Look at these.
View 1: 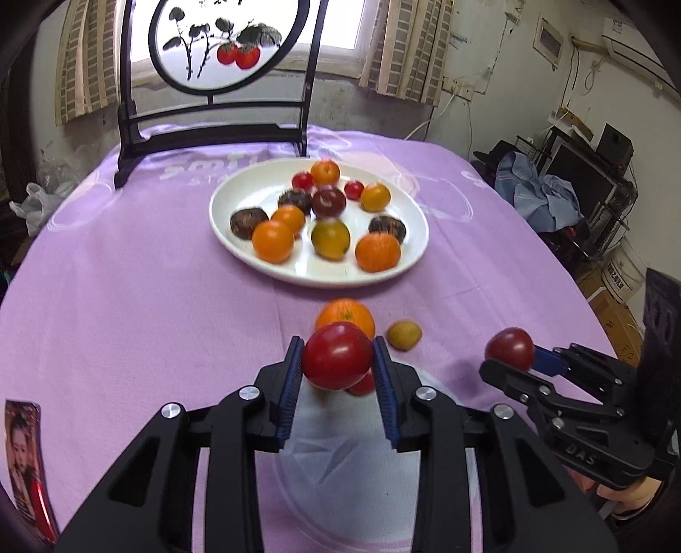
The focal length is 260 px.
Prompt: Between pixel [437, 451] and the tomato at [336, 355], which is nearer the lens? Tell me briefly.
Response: Pixel [437, 451] is closer.

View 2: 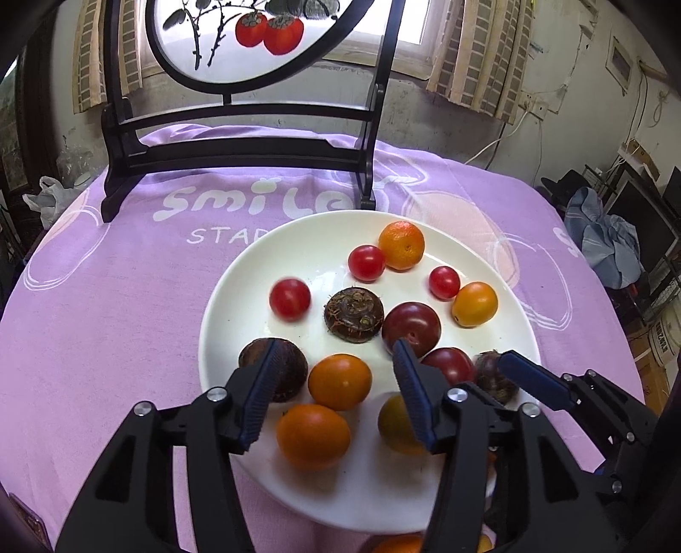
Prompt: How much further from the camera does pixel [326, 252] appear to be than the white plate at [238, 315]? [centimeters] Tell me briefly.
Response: By about 5.6 centimetres.

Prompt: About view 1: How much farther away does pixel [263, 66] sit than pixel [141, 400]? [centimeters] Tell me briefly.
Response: The gap is 14.9 centimetres.

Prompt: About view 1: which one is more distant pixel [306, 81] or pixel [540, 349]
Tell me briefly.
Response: Pixel [306, 81] is deeper.

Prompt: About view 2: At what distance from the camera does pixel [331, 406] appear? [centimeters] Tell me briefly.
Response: I'd say 13.4 centimetres.

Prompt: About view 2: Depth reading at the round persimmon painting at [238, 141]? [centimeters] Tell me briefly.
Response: It's roughly 27.5 centimetres from the lens.

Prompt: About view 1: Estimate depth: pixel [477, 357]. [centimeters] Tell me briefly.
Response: It's roughly 22.2 centimetres from the lens.

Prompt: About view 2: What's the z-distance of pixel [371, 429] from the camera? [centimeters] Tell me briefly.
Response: I'd estimate 14.6 centimetres.

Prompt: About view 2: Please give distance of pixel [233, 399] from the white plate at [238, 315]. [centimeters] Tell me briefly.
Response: Approximately 10.2 centimetres.

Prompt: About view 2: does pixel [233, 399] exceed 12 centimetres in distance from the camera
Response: No

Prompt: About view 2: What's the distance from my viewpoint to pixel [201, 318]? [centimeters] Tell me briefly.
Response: The camera is 18.3 centimetres from pixel [201, 318].

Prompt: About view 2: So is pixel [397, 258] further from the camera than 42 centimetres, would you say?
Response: No

